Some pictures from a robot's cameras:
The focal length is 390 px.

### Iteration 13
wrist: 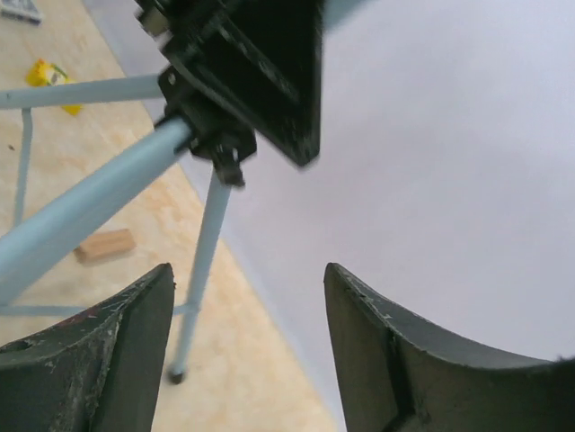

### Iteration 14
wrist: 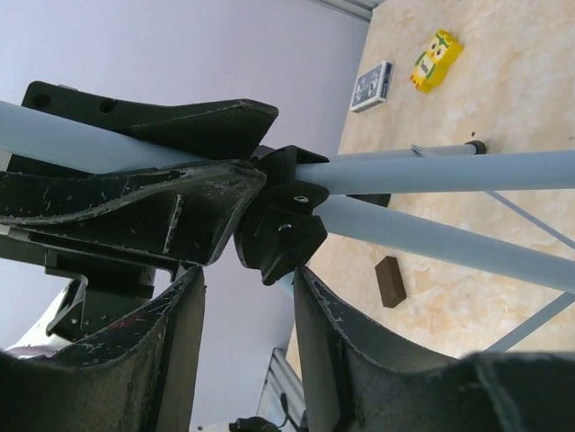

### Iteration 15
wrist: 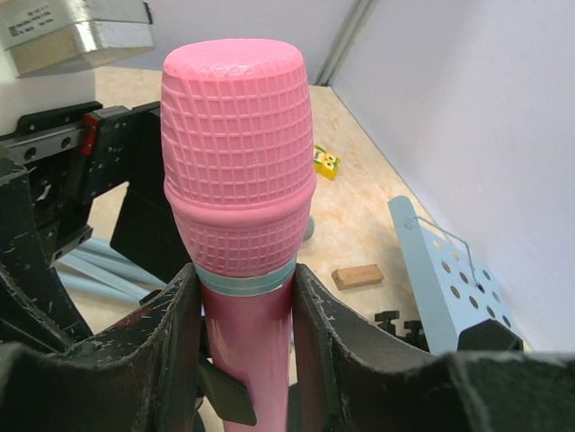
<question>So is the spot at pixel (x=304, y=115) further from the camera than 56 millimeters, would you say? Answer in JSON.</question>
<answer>{"estimate": true}</answer>
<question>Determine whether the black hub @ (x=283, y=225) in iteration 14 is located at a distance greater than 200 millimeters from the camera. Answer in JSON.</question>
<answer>{"estimate": false}</answer>
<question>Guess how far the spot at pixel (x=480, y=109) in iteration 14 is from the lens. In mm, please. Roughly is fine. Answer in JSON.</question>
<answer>{"estimate_mm": 436}</answer>
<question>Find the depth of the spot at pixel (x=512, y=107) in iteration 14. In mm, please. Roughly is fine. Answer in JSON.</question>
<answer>{"estimate_mm": 398}</answer>
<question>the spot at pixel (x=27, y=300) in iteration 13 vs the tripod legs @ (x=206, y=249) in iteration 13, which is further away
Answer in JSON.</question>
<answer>{"estimate": "spot at pixel (x=27, y=300) in iteration 13"}</answer>
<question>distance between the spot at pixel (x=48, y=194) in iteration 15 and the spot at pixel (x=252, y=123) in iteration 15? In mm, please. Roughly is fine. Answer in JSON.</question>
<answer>{"estimate_mm": 140}</answer>
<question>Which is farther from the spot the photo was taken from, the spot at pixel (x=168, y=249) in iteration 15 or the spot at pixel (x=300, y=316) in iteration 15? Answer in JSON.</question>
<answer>{"estimate": "spot at pixel (x=168, y=249) in iteration 15"}</answer>
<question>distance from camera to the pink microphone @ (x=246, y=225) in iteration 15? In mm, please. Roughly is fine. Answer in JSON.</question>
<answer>{"estimate_mm": 103}</answer>
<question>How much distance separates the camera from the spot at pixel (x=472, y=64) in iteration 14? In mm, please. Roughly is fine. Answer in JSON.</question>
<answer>{"estimate_mm": 465}</answer>
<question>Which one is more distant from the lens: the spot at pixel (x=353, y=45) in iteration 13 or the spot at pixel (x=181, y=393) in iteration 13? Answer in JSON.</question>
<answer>{"estimate": "spot at pixel (x=353, y=45) in iteration 13"}</answer>
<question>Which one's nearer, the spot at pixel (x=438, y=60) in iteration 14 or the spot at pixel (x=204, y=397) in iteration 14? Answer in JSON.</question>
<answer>{"estimate": "spot at pixel (x=438, y=60) in iteration 14"}</answer>
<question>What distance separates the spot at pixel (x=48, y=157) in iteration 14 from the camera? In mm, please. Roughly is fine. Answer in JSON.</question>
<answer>{"estimate_mm": 144}</answer>
